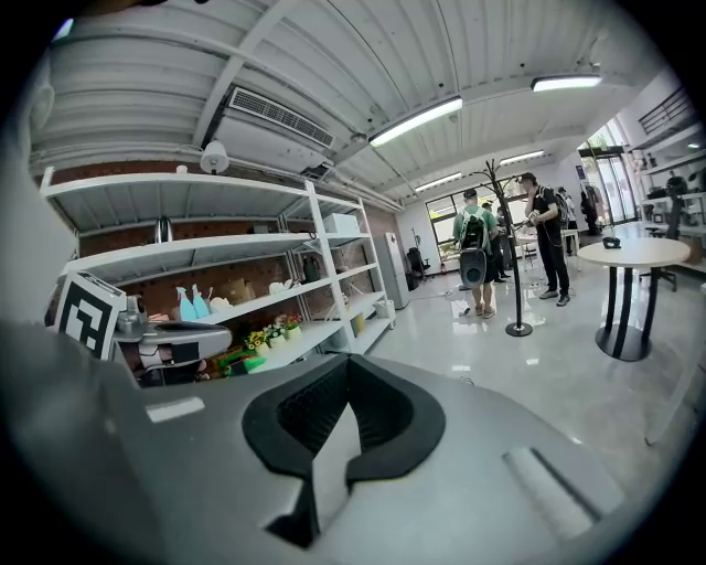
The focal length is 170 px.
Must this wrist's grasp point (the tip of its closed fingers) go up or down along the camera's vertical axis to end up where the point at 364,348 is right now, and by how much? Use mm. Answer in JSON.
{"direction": "down", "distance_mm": 701}

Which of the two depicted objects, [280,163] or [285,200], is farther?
[280,163]

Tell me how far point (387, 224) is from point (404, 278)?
2.20m

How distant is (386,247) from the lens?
9.710 feet

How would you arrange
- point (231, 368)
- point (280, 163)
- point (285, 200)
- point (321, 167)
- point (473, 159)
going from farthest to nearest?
1. point (473, 159)
2. point (321, 167)
3. point (280, 163)
4. point (285, 200)
5. point (231, 368)

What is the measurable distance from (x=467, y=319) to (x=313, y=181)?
2.93 meters

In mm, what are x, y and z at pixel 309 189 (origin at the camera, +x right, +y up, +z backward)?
(-416, 835, -1424)

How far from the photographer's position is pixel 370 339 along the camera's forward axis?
6.177 feet

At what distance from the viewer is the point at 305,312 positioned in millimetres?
1838

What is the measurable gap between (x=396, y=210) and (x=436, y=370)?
15.670ft

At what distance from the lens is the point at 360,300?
2.10m

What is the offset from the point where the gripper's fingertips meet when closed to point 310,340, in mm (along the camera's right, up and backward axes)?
(-328, -428, -1113)

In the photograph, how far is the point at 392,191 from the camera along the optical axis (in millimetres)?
4336

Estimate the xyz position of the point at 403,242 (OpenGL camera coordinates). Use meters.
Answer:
(1.650, 1.207, -5.367)

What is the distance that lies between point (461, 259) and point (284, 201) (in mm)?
2089

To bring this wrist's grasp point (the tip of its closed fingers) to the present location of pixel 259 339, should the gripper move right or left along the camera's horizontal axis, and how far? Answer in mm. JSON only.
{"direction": "left", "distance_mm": 689}

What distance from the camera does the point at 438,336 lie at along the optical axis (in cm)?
177.4

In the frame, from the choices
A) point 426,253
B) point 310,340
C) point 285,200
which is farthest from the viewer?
point 426,253

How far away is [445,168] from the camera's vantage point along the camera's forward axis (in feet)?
9.70

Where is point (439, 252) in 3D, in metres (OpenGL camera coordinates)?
(2.652, 0.809, -4.780)

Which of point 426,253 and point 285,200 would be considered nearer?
point 285,200

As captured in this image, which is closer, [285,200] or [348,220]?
[285,200]

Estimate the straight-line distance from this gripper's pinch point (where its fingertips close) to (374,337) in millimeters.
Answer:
1932

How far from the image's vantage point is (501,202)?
1152mm

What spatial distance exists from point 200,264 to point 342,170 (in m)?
2.80

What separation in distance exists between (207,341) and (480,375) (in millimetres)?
1566

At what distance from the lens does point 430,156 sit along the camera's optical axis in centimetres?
278.8
